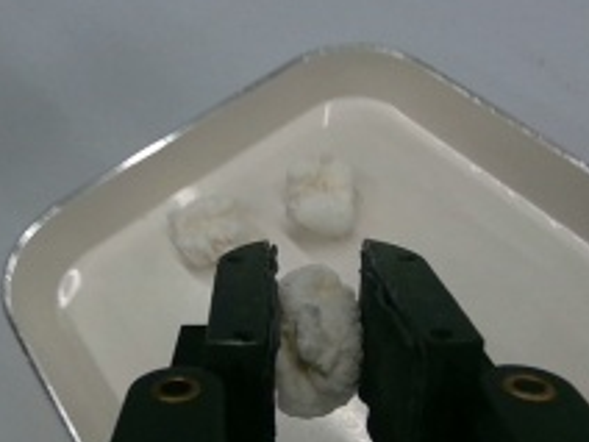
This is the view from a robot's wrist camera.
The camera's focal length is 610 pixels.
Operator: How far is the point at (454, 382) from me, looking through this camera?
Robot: Its depth is about 7.2 cm.
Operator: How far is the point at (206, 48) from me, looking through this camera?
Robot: Its depth is about 25.5 cm.
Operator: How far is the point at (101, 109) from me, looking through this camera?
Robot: Its depth is about 23.9 cm.
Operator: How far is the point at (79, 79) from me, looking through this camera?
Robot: Its depth is about 25.4 cm.
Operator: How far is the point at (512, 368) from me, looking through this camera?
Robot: Its depth is about 7.2 cm.
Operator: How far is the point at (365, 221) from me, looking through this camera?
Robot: Its depth is about 18.7 cm.
